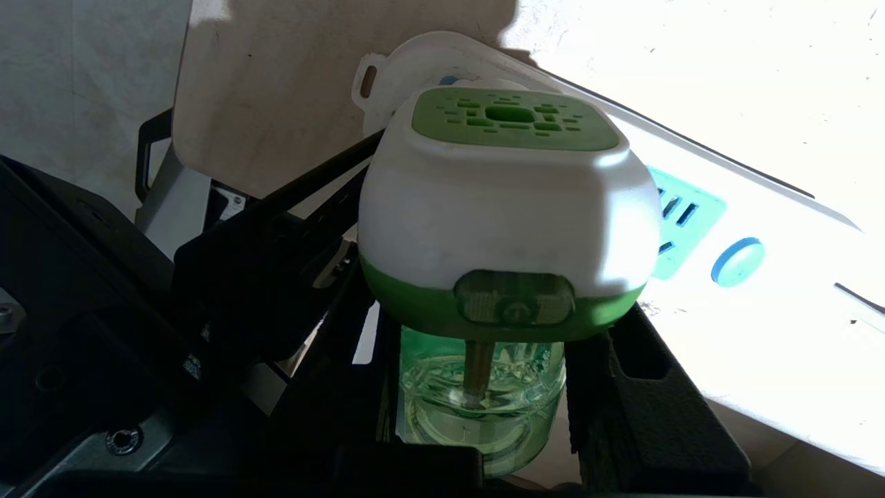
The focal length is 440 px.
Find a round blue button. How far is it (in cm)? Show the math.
Pixel: (738, 261)
Edge pixels: (717, 283), (759, 241)
Size in the image = sqrt((759 - 717)^2 + (283 - 241)^2) = 59 px
Physical size ≈ 2.0 cm
Depth = focal length * physical size / size in the image = 440 * 2.0 / 59 = 14.9 cm
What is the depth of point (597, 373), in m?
0.08
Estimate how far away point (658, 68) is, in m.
0.15
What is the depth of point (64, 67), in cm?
93.5
